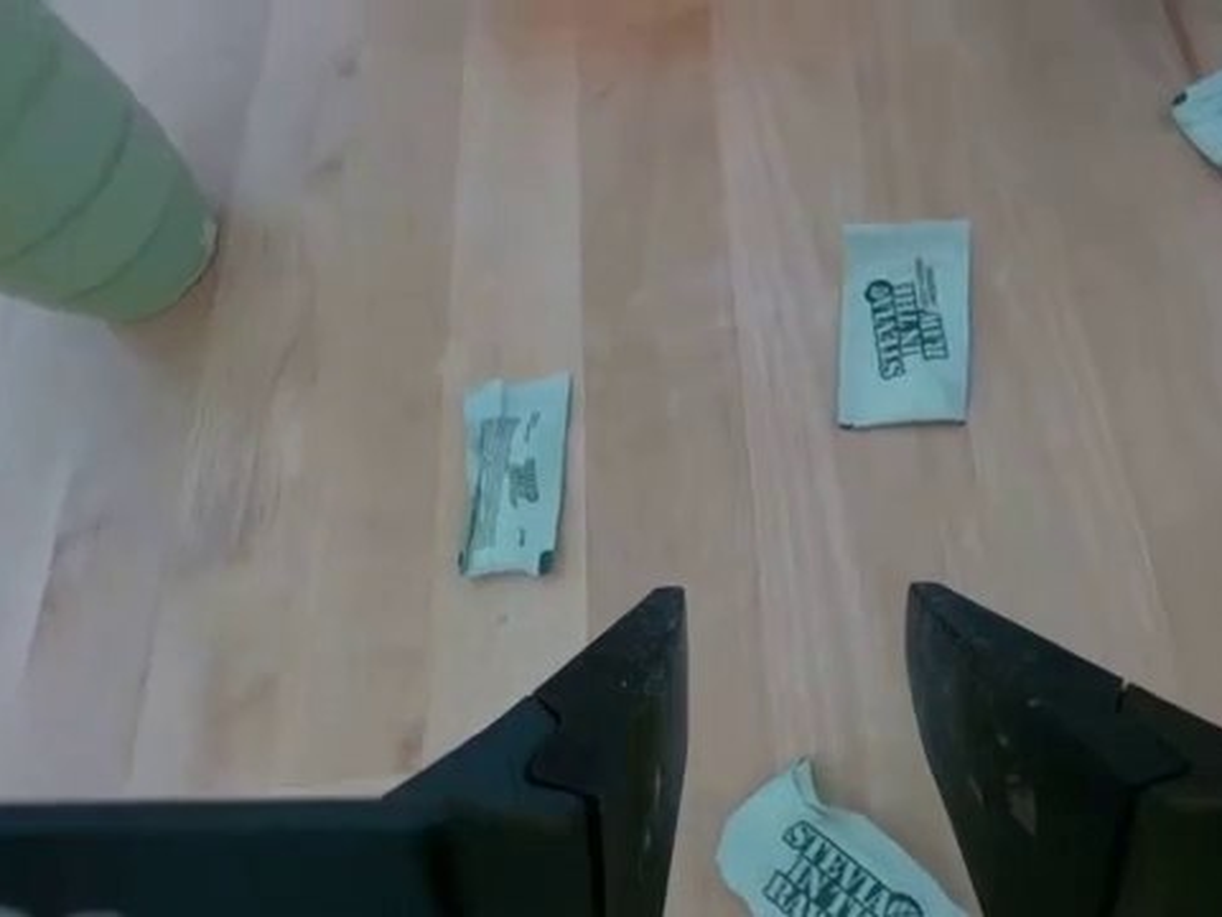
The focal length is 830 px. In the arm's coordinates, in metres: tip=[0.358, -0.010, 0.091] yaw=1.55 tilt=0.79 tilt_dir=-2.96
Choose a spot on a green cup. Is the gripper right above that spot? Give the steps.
Green cup: at (49, 202)
Where the gripper would land: (839, 708)
Offset right in the image ≈ -0.219 m
Offset up in the image ≈ 0.143 m
Image right, in the arm's axes = (cos(yaw), sin(yaw)) = (cos(1.55), sin(1.55)) = (0.021, 1.000)
Image up, in the arm's axes = (-sin(yaw), cos(yaw)) = (-1.000, 0.021)
Move = offset right × image right + offset up × image up = -0.219 × (0.021, 1.000) + 0.143 × (-1.000, 0.021) = (-0.148, -0.216) m
Target = tip + move = (0.358, -0.010) + (-0.148, -0.216) = (0.210, -0.226) m
Length of the move = √((-0.148)² + (-0.216)²) = 0.262 m
Lined up (within 0.02 m)? 0.262 ≥ 0.02, so no
